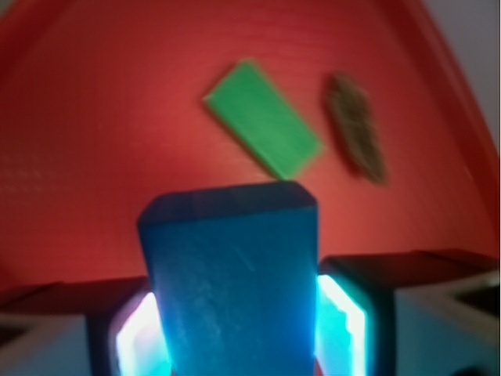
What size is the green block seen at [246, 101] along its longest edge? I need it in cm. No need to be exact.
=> 6
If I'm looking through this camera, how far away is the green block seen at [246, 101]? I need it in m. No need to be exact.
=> 0.12
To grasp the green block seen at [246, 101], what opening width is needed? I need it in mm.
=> 28
